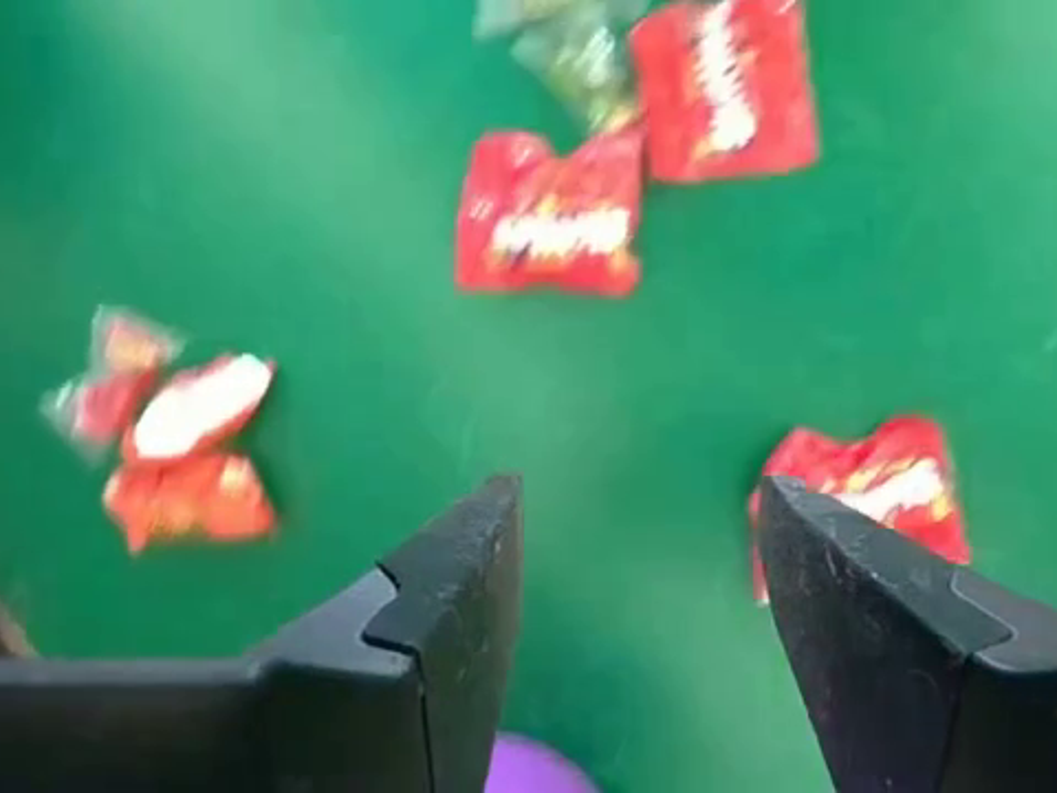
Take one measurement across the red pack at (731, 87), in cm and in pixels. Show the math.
Actual size ≈ 7.2 cm
Endpoints: (641, 99), (807, 77)
Apparent size = √((807 - 641)² + (99 - 77)²) = 167 px
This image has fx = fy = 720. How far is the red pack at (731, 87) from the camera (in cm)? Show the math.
Depth = focal length · actual size / apparent size = 720 · 7.2 / 167 = 31.0 cm
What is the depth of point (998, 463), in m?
0.29
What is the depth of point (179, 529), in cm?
32.1
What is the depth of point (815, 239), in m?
0.31
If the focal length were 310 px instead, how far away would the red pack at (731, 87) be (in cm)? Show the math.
Depth = focal length · actual size / apparent size = 310 · 7.2 / 167 = 13.4 cm
